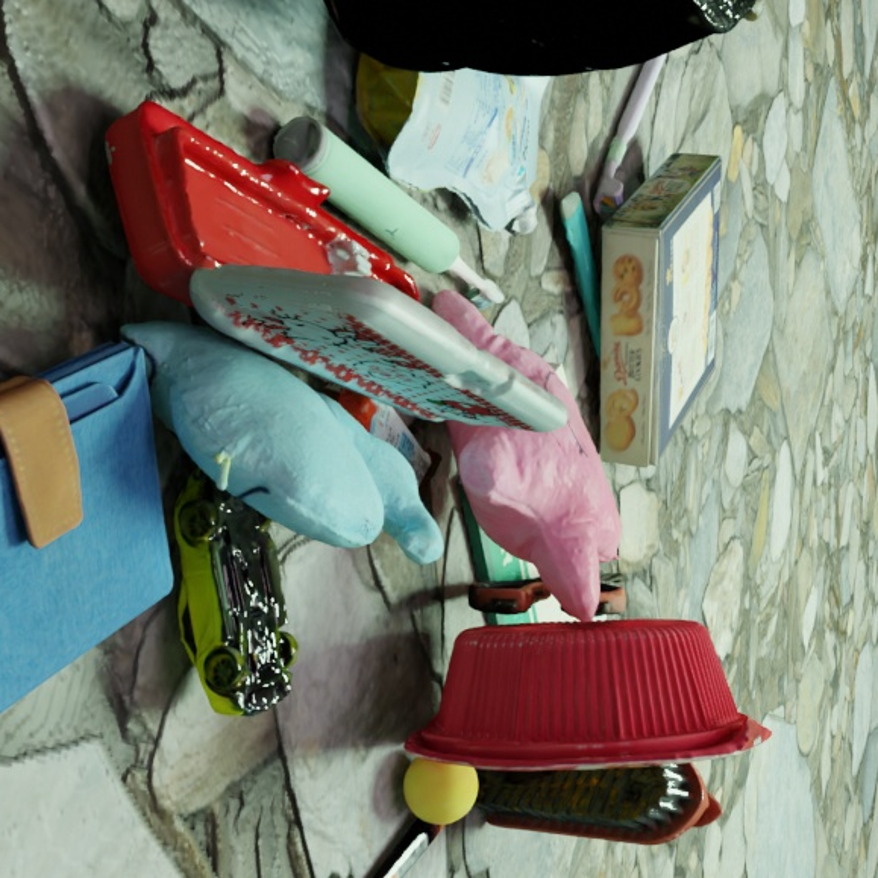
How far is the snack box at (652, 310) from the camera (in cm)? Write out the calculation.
Edge pixels: (664, 162), (654, 464)
Real size ≈ 22.3 cm
Apparent size = √((664 - 654)² + (464 - 162)²) = 302 px
Focal length ≈ 1390 px
Depth = focal length × real size / apparent size = 1390 × 22.3 / 302 = 102.6 cm
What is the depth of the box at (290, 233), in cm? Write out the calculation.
Edge pixels: (107, 131), (560, 428)
Real size ≈ 22.0 cm
Apparent size = √((560 - 107)² + (428 - 131)²) = 542 px
Depth = focal length × real size / apparent size = 1390 × 22.0 / 542 = 56.4 cm
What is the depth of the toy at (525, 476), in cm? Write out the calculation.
Edge pixels: (453, 291), (585, 621)
Real size ≈ 19.5 cm
Apparent size = √((585 - 453)² + (621 - 291)²) = 355 px
Depth = focal length × real size / apparent size = 1390 × 19.5 / 355 = 76.4 cm
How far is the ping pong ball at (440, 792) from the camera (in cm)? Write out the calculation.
Edge pixels: (402, 792), (479, 792)
Real size ≈ 4.2 cm
Apparent size = 479 - 402 = 77 px
Depth = focal length × real size / apparent size = 1390 × 4.2 / 77 = 75.8 cm
